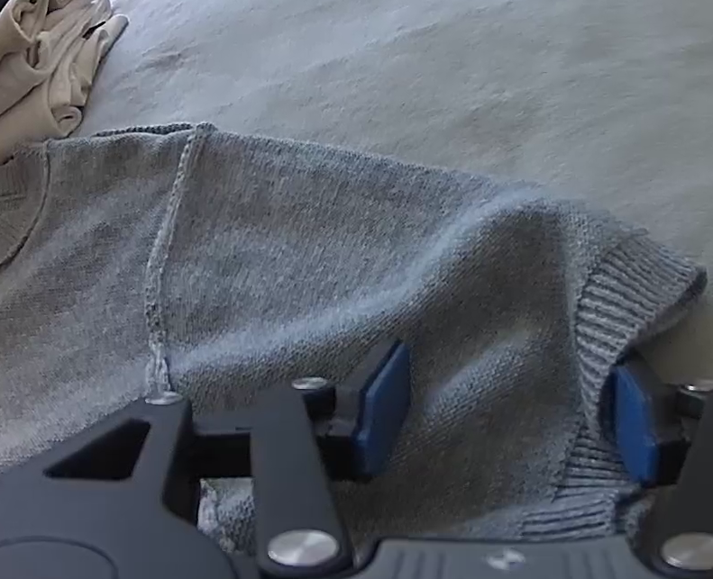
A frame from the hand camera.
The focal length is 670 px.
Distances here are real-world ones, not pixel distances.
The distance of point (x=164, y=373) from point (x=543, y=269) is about 10.9 centimetres.
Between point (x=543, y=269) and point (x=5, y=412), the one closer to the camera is point (x=543, y=269).
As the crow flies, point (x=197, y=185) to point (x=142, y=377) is 7.6 centimetres.
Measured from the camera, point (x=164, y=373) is 18.8 centimetres away.
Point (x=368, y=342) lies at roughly 15.9 centimetres from the camera.
